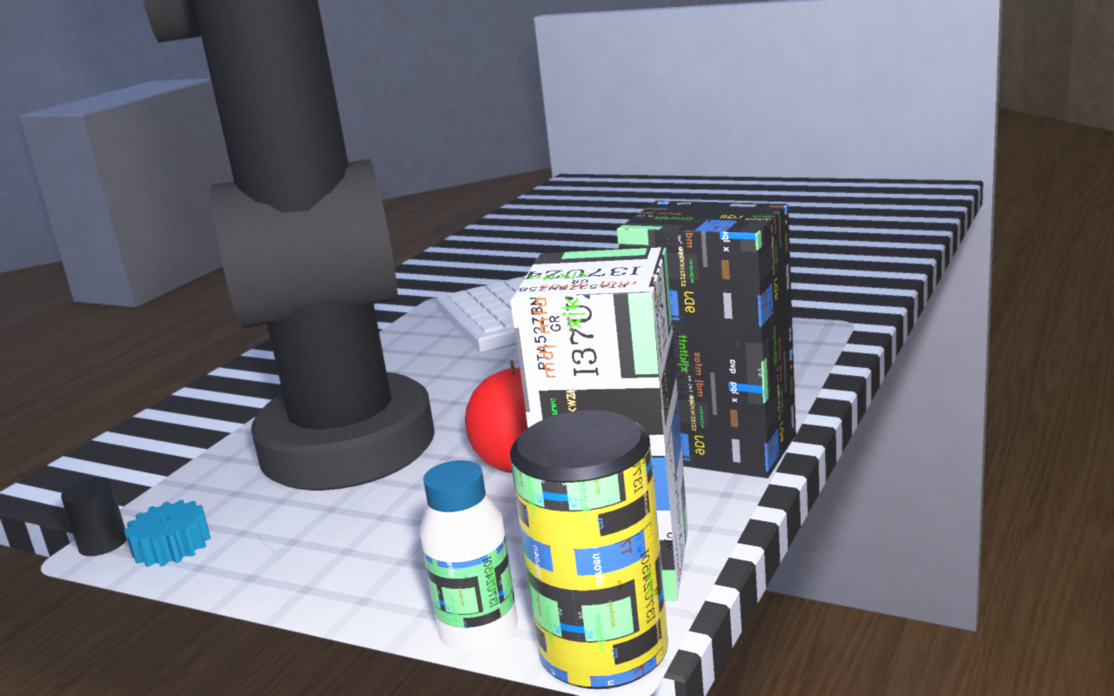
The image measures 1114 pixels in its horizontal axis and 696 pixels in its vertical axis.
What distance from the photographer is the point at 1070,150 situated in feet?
11.909

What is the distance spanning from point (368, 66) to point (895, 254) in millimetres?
3105

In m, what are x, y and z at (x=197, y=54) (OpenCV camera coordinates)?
(-1.183, -0.968, 3.689)

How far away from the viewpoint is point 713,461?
28.38 inches

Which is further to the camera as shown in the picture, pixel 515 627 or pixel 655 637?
pixel 515 627

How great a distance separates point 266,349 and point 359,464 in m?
0.312

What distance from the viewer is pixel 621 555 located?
51.1 cm

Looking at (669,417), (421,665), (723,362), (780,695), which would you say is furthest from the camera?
(421,665)

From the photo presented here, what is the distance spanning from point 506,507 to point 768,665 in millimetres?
884

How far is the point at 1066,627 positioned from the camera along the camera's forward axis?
1479mm

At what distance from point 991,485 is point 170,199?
2430 millimetres

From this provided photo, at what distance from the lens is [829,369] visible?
0.847 metres

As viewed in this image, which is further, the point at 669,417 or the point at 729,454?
the point at 729,454

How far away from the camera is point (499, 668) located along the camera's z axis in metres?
0.564

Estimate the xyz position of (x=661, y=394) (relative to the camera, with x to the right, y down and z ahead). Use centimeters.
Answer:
(5.2, 2.3, 55.5)

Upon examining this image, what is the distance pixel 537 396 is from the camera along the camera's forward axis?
1.855 ft

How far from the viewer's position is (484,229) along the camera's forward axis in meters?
1.307
